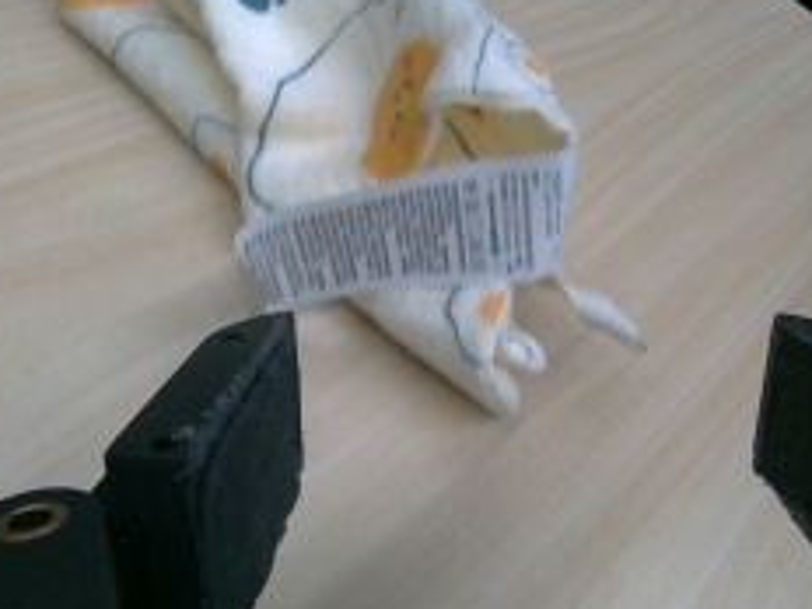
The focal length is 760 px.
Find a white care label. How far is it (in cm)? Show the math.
Pixel: (456, 225)
Edges: (240, 252), (564, 213)
Size in the image = √((564 − 240)² + (252 − 213)²) = 326 px
Actual size ≈ 7.3 cm
Distance = focal length × actual size ÷ size in the image = 760 × 7.3 ÷ 326 = 17.0 cm
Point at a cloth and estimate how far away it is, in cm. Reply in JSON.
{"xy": [288, 15], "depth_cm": 19.8}
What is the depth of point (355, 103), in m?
0.196
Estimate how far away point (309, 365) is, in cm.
18.2
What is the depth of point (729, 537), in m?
0.189
